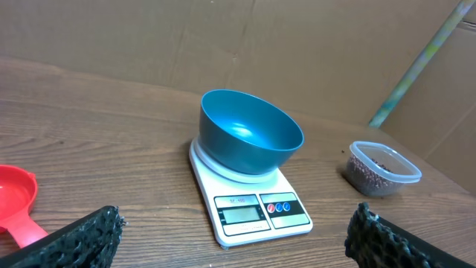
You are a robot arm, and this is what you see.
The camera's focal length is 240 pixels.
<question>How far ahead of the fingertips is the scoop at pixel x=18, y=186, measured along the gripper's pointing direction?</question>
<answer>118 mm</answer>
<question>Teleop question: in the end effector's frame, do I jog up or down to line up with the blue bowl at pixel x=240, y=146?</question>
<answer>down</answer>
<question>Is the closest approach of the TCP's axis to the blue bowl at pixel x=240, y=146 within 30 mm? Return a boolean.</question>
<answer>false</answer>
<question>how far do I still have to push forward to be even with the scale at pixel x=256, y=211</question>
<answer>177 mm</answer>
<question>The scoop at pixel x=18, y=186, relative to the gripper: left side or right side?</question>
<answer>left</answer>
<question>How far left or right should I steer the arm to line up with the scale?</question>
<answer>right: 24 mm</answer>
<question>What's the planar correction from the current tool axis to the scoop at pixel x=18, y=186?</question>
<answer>left: 217 mm and down: 78 mm</answer>
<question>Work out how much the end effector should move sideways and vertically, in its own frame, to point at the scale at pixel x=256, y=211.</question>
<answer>right: 24 mm and down: 164 mm</answer>
